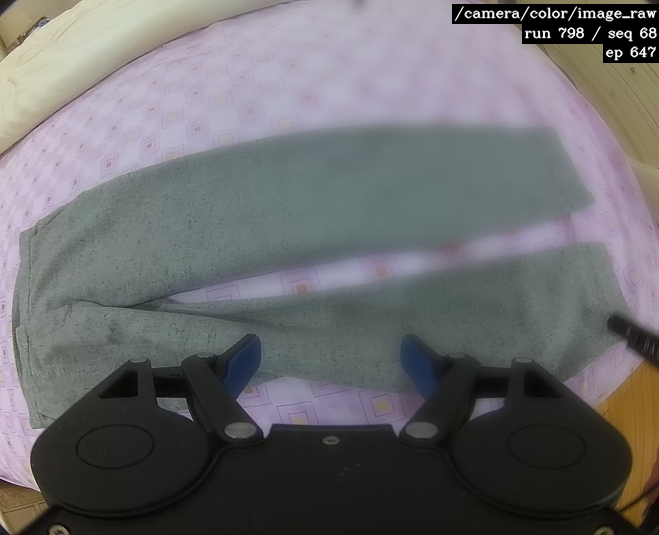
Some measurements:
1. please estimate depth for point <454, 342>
About 10.4 in.
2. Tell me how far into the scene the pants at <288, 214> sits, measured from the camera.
About 12.1 in.
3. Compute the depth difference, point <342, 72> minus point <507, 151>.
About 2.0 in.
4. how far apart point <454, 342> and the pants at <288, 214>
About 7.9 in.
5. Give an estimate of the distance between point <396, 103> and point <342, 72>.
About 3.8 in.
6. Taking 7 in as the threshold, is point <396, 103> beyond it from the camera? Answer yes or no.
Yes.
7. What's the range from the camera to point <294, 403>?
About 10.9 in.
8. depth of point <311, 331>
About 10.8 in.
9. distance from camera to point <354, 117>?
About 13.6 in.
